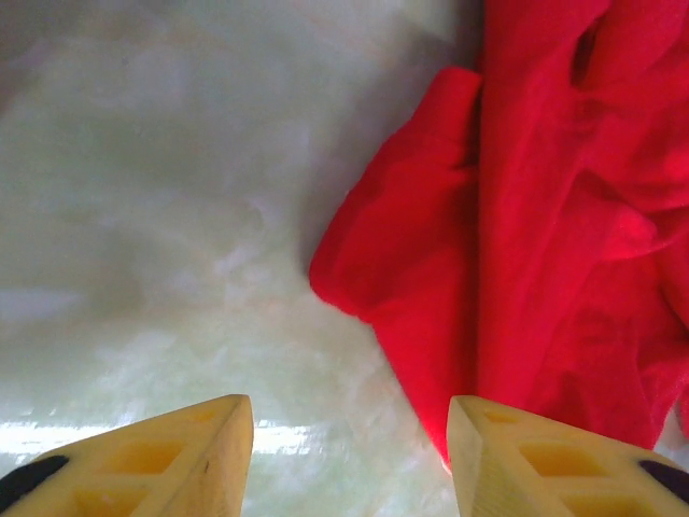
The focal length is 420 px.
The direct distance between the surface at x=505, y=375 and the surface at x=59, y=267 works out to fourteen centimetres.
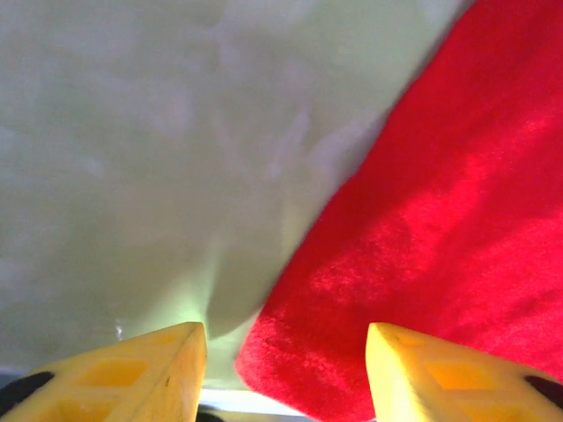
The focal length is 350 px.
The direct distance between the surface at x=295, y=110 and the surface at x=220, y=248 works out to four centimetres.
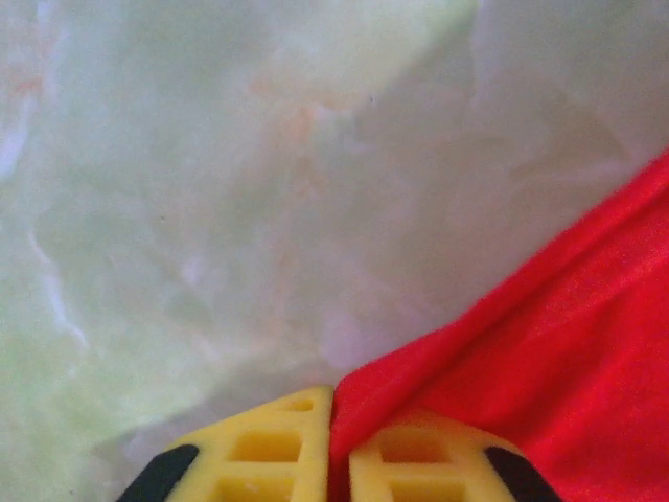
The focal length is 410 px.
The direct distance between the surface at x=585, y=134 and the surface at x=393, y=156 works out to four centimetres.
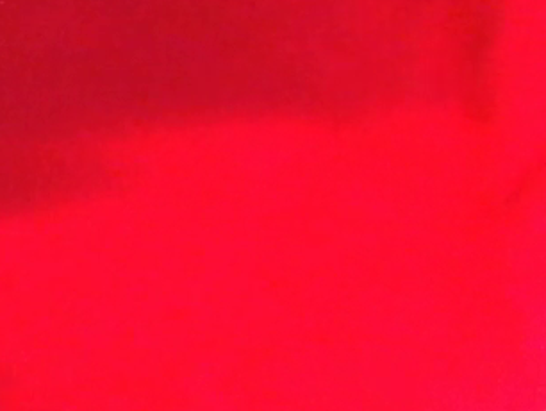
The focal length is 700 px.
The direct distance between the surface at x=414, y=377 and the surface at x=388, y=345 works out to one centimetre.
